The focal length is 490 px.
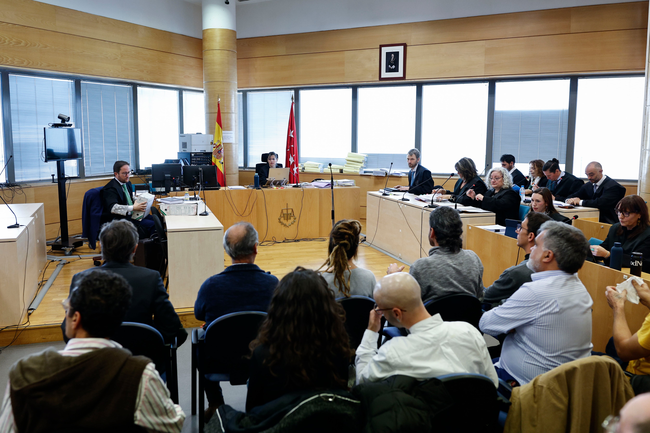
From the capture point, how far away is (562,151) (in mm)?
7680

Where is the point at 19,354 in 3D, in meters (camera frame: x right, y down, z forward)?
(-2.17, 0.98, 3.47)

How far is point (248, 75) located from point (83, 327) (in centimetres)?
814

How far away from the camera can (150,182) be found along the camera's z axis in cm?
794

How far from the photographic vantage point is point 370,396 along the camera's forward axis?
4.73ft

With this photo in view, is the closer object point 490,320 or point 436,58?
point 490,320

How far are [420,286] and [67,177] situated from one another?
237 inches

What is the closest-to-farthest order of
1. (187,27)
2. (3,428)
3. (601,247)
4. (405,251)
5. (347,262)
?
(3,428) < (347,262) < (601,247) < (405,251) < (187,27)

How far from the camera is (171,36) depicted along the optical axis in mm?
8359

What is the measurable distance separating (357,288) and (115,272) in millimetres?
1239

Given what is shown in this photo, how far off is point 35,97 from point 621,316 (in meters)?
7.50

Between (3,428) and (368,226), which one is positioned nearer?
(3,428)

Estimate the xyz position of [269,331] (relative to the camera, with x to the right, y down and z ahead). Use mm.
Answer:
(-179, 369, 1562)

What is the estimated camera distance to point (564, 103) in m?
7.60

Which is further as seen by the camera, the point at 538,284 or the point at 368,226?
the point at 368,226

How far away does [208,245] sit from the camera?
4.17m

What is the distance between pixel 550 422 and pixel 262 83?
8.16 meters

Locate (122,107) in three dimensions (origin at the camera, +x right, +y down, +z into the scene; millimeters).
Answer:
(-3331, -1793, 8016)

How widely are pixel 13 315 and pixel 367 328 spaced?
119 inches

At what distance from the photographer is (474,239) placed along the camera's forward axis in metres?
4.82

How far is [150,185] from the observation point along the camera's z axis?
6836 millimetres

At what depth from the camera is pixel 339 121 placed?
8.91 meters

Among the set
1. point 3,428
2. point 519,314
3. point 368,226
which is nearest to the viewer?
point 3,428
